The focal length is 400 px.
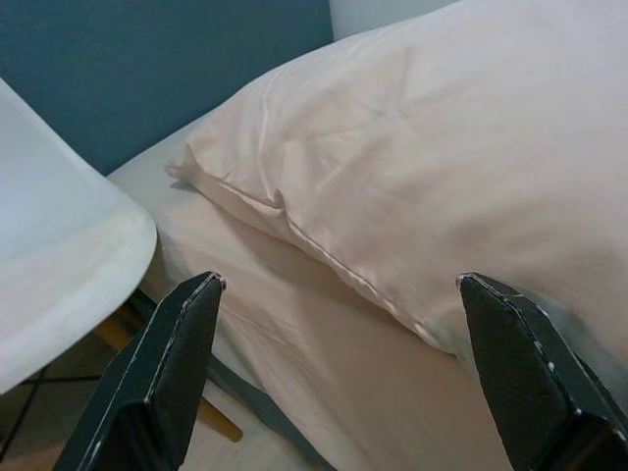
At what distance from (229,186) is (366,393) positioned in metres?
0.219

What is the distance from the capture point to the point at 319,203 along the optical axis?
0.687ft

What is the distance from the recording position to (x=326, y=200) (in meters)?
0.203

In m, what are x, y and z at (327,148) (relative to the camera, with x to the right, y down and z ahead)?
(0.006, -0.047, 0.217)

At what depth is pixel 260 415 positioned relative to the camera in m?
0.714

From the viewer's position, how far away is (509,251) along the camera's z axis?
0.110 metres

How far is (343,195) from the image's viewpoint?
18.7 cm

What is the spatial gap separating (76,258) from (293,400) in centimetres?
31.5

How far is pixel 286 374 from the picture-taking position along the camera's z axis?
0.419m

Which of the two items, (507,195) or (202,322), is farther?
(507,195)

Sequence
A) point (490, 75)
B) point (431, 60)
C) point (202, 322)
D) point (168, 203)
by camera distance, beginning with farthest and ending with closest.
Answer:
point (168, 203)
point (431, 60)
point (490, 75)
point (202, 322)

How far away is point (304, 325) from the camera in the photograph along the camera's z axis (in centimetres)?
37.0

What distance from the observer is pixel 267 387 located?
45.6 centimetres

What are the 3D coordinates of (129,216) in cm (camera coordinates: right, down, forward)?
(-24.8, -2.4, 52.6)

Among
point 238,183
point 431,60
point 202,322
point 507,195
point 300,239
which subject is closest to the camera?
point 202,322

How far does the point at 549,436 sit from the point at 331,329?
28.2 centimetres

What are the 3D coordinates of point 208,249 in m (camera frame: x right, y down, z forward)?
(-0.125, 0.018, 0.464)

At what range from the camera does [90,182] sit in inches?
24.77

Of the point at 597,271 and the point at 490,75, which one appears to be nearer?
the point at 597,271

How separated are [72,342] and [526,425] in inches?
17.18

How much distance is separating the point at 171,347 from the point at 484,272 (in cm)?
8.7

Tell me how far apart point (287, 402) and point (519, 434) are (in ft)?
1.295

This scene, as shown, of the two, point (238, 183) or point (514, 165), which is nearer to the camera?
point (514, 165)
